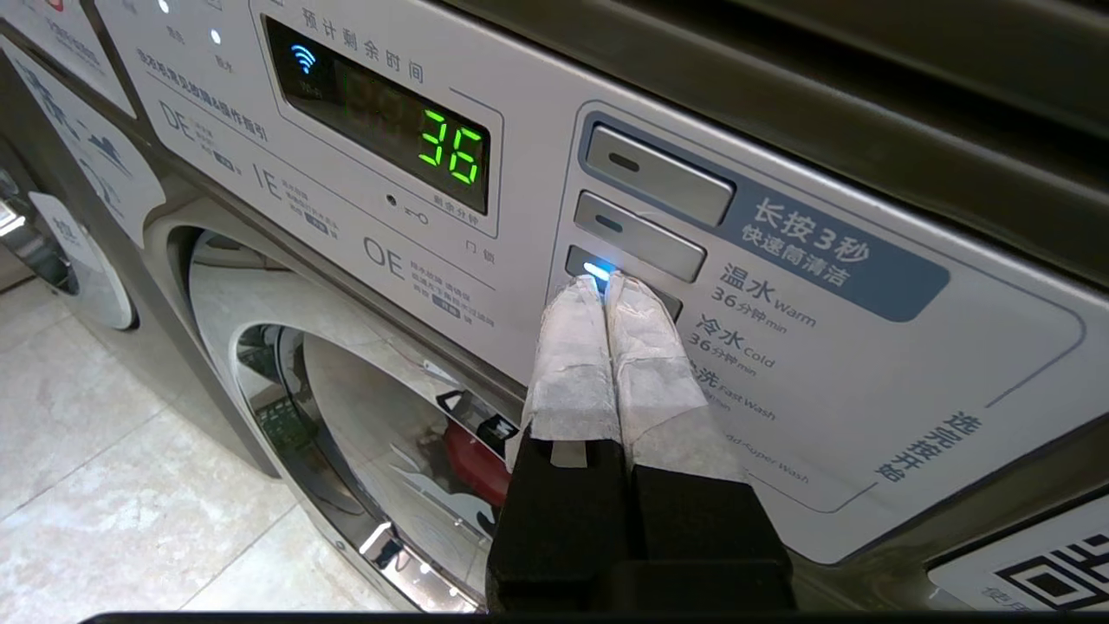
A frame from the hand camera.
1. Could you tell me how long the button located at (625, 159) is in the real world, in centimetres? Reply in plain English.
2.9 centimetres.
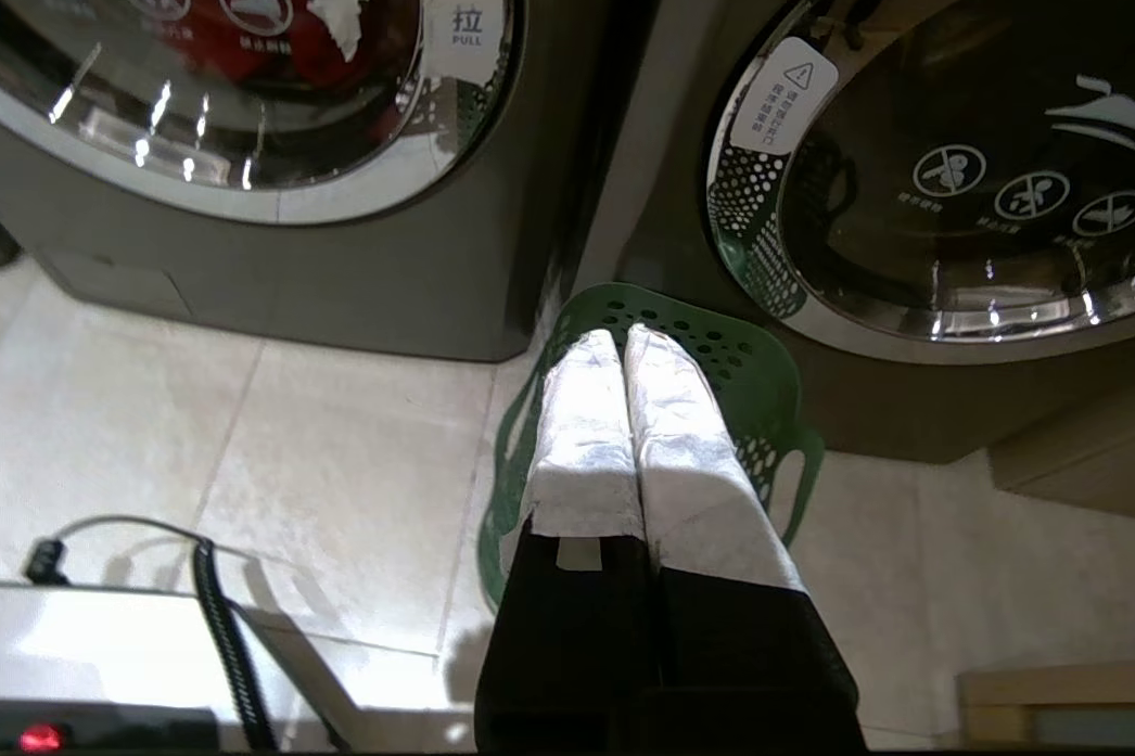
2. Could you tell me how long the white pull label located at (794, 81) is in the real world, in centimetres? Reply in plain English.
9.1 centimetres.
